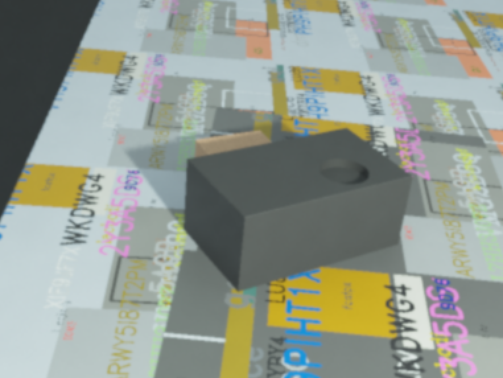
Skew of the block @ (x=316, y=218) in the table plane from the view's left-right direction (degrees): 30 degrees
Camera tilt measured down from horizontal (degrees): 31 degrees
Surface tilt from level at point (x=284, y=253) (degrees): 90 degrees
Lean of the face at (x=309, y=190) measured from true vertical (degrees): 90 degrees
